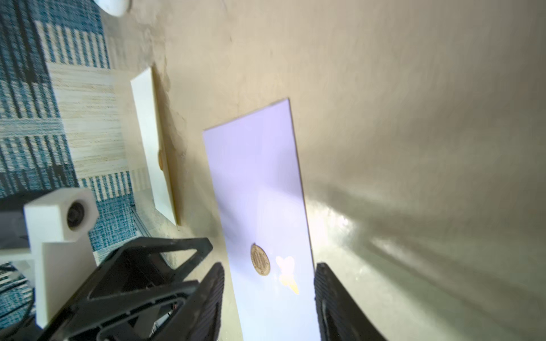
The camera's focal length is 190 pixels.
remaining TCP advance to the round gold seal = 0.051 metres
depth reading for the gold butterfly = 0.142 metres
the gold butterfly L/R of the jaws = right
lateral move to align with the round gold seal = 0.009 metres to the left
